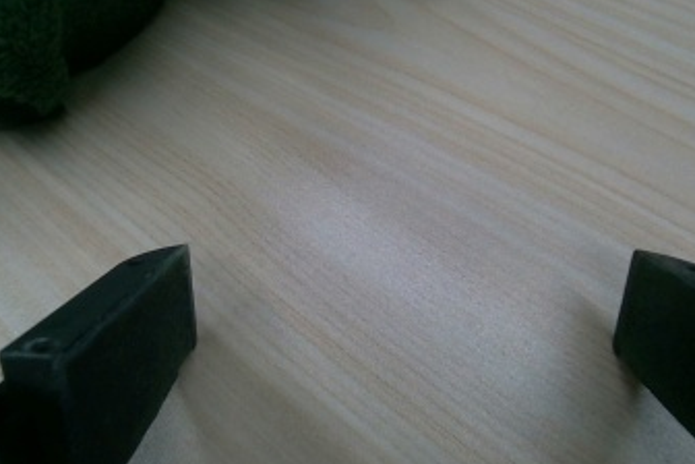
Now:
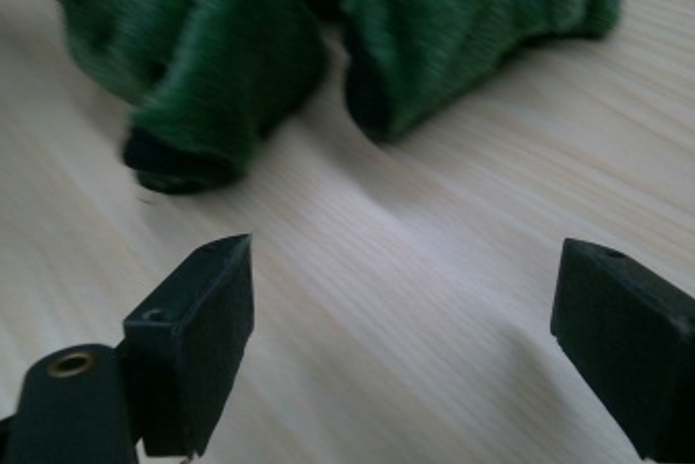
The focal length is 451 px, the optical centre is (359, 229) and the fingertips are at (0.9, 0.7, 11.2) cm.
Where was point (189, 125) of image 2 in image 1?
out of view
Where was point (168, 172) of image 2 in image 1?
out of view
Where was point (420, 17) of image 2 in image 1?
out of view
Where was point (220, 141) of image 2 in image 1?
[22, 86]
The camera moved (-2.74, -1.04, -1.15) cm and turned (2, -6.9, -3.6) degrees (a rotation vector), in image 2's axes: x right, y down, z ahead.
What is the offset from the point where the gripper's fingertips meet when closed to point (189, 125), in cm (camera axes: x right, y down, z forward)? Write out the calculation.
Same point in image 1: out of view, so can't triangulate
Depth by eye ~ 12.5 cm
Right of the camera = (x - centre x) * depth / focal length = (189 - 359) * 12.5 / 451 = -4.7 cm
Down from the camera = (y - centre y) * depth / focal length = (125 - 229) * 12.5 / 451 = -2.9 cm
From the fingertips = (right, down, depth) - fingertips = (-4.7, -2.9, 12.5) - (0.9, 0.7, 11.2) = (-5.6, -3.6, 1.3) cm
Is that point where the fingertips would close? no
